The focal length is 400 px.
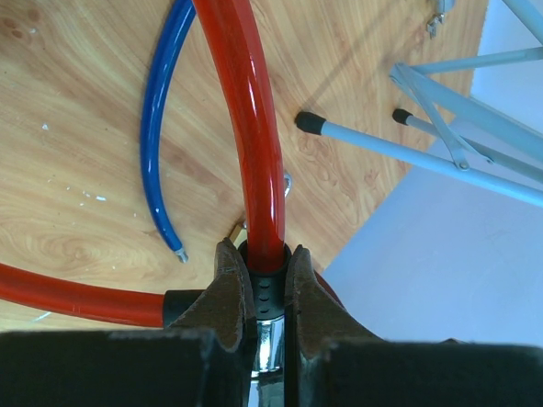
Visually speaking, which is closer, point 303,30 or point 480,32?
point 303,30

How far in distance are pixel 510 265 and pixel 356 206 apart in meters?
0.328

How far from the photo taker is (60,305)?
0.148 metres

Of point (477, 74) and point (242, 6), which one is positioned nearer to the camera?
point (242, 6)

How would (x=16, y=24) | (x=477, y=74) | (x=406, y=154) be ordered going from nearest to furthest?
(x=16, y=24) → (x=406, y=154) → (x=477, y=74)

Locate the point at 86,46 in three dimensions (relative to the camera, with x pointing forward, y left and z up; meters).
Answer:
(0.207, 0.096, 0.082)

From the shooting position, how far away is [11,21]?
0.177 metres

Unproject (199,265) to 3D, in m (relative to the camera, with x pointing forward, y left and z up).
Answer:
(0.430, 0.077, -0.067)

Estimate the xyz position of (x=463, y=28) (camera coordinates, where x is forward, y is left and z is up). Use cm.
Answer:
(55.2, -26.9, 24.6)

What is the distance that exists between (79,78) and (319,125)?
222mm

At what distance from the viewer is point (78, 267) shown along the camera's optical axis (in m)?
0.300

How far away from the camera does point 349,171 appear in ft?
1.873

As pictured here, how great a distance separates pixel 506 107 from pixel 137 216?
2.474 ft

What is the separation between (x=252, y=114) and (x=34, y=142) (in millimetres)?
170

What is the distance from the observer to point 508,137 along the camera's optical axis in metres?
0.366

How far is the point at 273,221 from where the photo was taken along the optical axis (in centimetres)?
12.0

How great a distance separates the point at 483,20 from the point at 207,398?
0.713 metres

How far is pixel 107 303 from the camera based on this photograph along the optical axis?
0.489ft

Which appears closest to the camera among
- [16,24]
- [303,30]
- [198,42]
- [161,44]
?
[16,24]

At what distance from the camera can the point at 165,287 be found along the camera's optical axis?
0.406 meters

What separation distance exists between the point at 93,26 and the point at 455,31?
1.645 ft

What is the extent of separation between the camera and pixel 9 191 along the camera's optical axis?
22.4 centimetres
